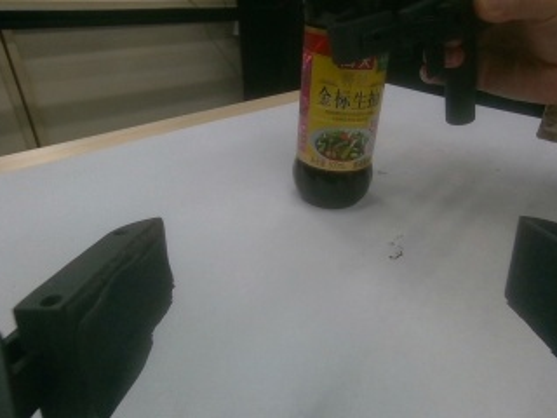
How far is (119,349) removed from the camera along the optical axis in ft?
0.234

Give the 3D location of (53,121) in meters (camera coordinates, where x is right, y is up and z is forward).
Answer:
(-0.803, 0.314, 1.383)

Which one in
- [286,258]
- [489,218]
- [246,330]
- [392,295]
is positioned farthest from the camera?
[489,218]

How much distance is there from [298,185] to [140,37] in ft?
4.760

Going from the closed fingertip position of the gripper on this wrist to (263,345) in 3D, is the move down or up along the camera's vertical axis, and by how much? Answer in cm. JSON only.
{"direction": "down", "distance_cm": 6.6}

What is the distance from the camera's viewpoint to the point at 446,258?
26.3cm

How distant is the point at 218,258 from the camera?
0.262m

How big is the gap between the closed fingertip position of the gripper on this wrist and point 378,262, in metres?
0.160

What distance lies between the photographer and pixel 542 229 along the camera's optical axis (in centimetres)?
8.0

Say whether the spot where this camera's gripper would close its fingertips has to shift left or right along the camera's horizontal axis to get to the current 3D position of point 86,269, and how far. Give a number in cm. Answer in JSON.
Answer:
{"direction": "left", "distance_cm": 5.2}

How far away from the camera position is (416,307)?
8.83 inches

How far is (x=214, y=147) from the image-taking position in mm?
419

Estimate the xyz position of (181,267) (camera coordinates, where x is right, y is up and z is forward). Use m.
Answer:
(-0.064, -0.039, 0.254)

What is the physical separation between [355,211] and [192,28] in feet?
5.223

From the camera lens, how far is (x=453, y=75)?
27.2 centimetres

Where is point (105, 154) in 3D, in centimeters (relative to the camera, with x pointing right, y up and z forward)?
(-17.7, 5.6, 39.5)

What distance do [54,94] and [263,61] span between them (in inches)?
30.28

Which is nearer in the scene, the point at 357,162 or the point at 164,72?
the point at 357,162

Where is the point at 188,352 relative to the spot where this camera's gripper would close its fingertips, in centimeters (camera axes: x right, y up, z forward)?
(-6.3, -6.8, 8.6)

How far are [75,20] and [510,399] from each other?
1.521 metres

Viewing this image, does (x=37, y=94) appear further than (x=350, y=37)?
Yes

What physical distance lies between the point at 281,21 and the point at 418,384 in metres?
1.411

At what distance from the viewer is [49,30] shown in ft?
4.171

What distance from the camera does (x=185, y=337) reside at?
0.206m

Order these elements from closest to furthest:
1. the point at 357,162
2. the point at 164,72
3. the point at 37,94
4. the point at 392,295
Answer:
the point at 392,295 → the point at 357,162 → the point at 37,94 → the point at 164,72

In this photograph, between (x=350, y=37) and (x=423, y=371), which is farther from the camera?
(x=350, y=37)

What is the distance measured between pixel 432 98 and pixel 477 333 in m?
0.508
